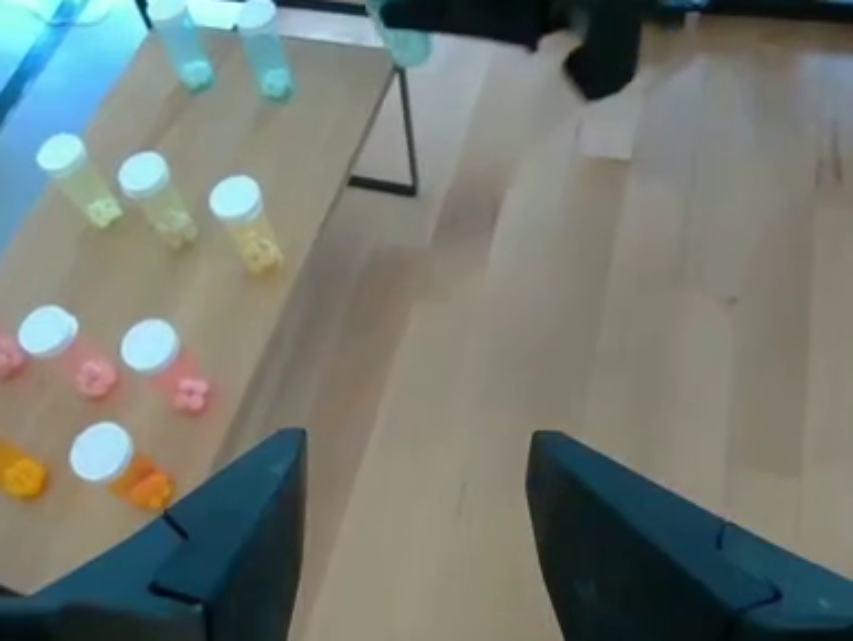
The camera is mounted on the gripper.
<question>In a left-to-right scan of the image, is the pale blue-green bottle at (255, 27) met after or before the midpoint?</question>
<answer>before</answer>
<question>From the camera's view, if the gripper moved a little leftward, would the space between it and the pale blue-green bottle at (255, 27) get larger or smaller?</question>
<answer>smaller</answer>
